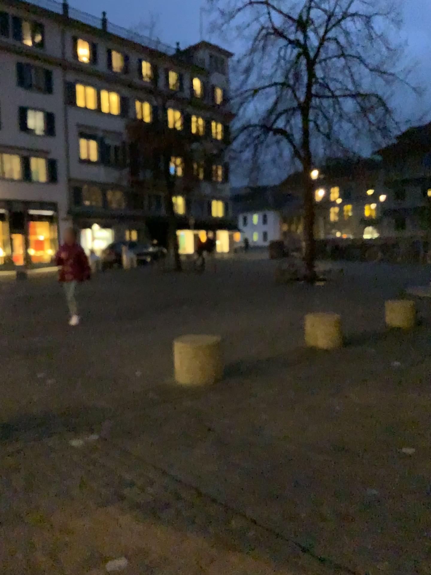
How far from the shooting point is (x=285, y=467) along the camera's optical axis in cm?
297

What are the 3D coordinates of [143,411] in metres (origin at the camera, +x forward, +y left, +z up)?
(3.98, 0.59, -1.07)

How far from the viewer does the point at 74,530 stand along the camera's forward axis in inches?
90.1

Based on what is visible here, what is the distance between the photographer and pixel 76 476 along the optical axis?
2832mm

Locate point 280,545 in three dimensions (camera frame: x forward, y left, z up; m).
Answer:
(2.19, -0.30, -1.20)

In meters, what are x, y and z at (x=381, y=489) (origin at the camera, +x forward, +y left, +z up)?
(2.70, -0.94, -1.17)

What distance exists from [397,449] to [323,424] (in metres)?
0.60

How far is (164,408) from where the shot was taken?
404 cm

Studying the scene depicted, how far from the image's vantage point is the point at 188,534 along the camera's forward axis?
2.25 metres

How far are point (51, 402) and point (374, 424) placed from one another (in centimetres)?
267

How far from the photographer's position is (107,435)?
344 cm

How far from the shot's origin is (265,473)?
2.88 metres

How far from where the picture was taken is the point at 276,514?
245 cm

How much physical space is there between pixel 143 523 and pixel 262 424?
1.52 m

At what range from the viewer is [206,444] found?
3.31m
